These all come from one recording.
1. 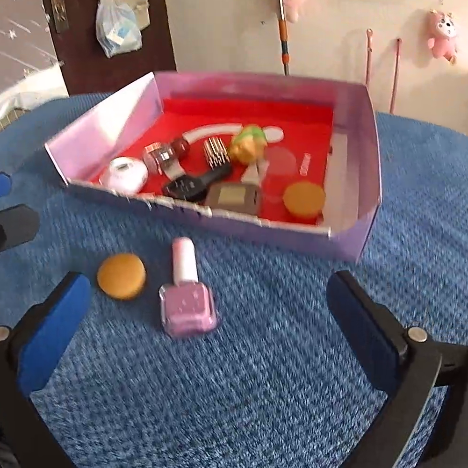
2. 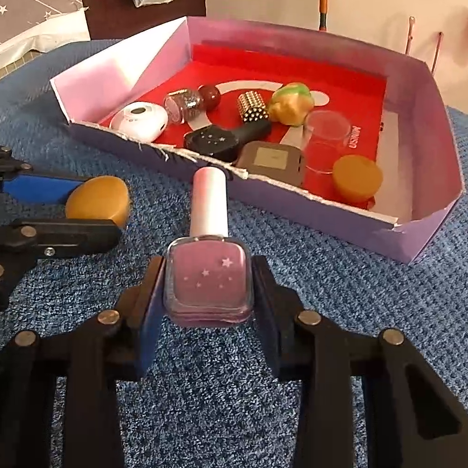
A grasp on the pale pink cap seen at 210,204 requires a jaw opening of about 0.017 meters.
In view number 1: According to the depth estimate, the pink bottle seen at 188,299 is 0.179 meters from the camera.
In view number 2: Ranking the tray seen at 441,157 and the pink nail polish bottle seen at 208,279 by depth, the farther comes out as the tray.
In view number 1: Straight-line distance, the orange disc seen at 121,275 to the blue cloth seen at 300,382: 0.146 meters.
